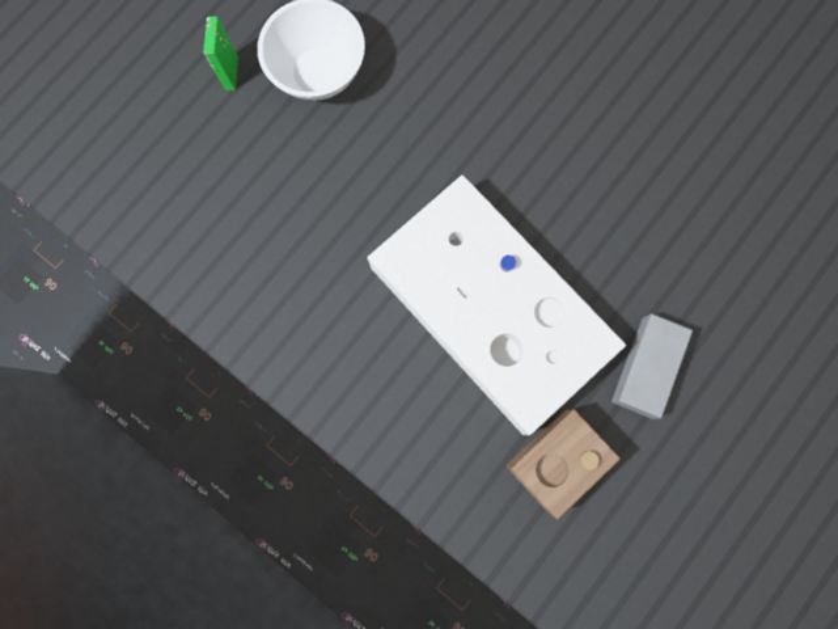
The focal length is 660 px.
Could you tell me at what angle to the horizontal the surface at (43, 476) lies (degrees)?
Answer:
90 degrees.
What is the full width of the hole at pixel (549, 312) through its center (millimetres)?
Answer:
27 mm.
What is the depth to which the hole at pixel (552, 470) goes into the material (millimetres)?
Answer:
9 mm.
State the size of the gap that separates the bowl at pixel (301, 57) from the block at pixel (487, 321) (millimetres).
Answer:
133 mm.
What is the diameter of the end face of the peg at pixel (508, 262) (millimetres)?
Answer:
14 mm.
